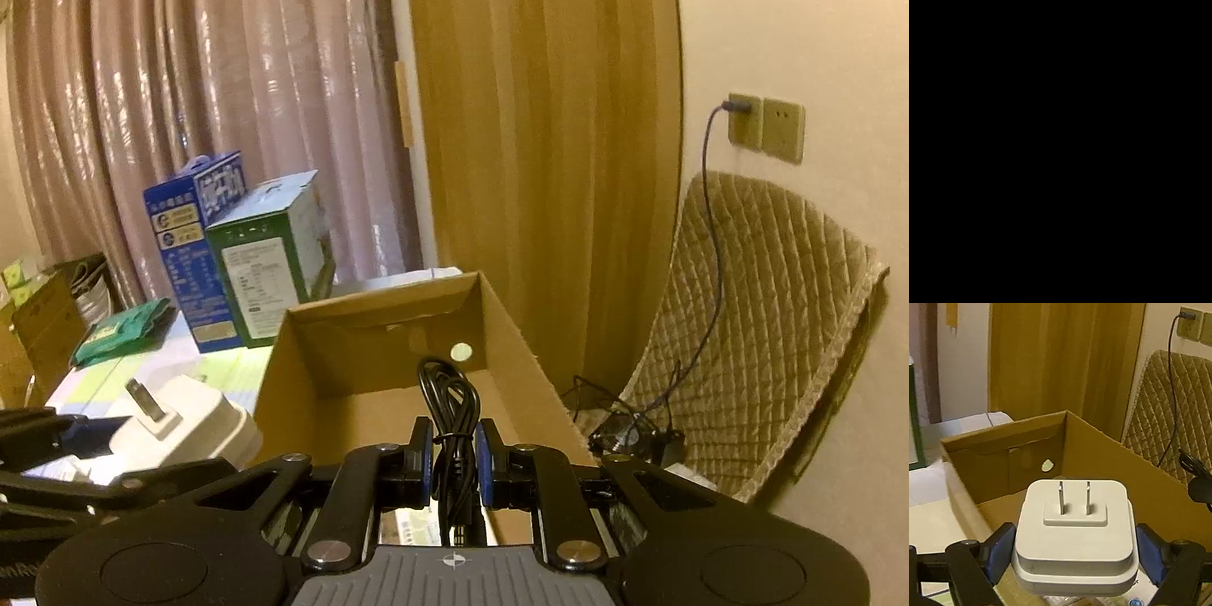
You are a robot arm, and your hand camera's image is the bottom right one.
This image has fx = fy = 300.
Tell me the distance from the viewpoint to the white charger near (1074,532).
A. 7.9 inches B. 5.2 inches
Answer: B
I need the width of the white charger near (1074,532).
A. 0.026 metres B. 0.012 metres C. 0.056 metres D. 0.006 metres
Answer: C
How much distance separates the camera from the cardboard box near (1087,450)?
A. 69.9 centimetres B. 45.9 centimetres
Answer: B
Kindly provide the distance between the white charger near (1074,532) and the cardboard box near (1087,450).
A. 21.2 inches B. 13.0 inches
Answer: B
